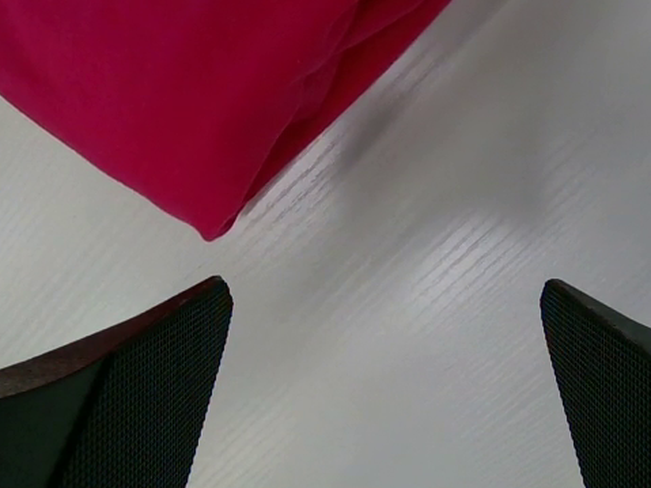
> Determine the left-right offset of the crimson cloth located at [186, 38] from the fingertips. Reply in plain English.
Lining my fingers up with the crimson cloth takes a sideways move of 5.6 cm to the left.
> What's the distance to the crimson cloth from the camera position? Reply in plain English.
The crimson cloth lies at roughly 15.2 cm from the camera.
